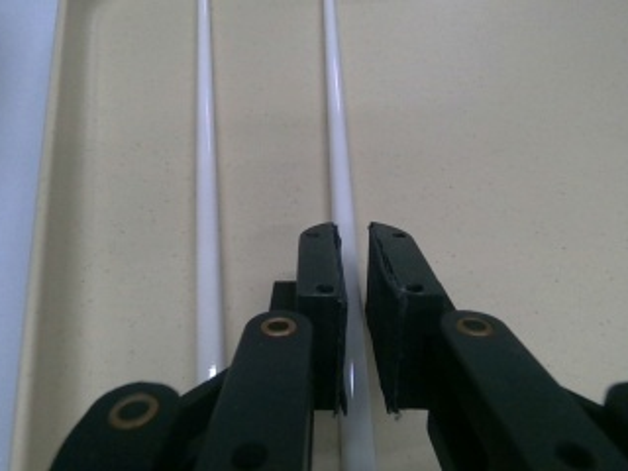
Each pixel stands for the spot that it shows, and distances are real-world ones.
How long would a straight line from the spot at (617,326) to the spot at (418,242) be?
5.7 centimetres
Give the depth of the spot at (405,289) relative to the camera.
7.3 centimetres
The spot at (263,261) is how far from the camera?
11.5 centimetres
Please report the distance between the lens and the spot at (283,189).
12.9 centimetres
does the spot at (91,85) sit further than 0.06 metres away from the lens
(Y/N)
Y
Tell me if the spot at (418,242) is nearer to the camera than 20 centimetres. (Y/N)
Y
